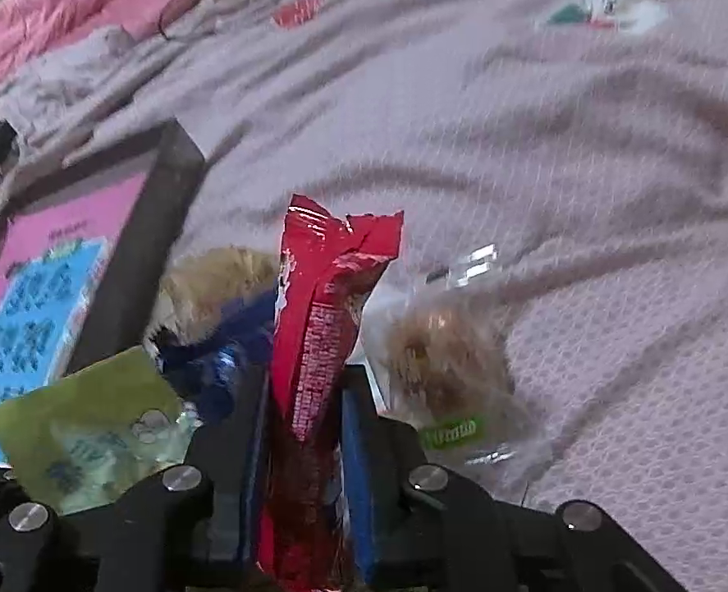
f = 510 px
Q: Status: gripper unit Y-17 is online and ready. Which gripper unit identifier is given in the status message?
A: Y-17
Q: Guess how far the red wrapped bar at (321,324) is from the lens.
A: Approximately 0.108 m.
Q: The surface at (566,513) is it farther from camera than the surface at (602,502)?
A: Nope.
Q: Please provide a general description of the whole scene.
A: A black gripper holds a red wrapper upright above a rumpled, pale fabric surface. Around it lie several other packages, including a clear one with a green label, a dark blue one and a yellow-green one. A dark-edged box or frame with pink and blue contents is at the left.
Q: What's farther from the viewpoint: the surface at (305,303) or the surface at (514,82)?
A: The surface at (514,82).
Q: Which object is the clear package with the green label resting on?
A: The clear package is resting on the pale, textured fabric.
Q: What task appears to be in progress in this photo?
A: Picking up a packaged item
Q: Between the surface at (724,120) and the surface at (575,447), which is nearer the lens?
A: The surface at (575,447).
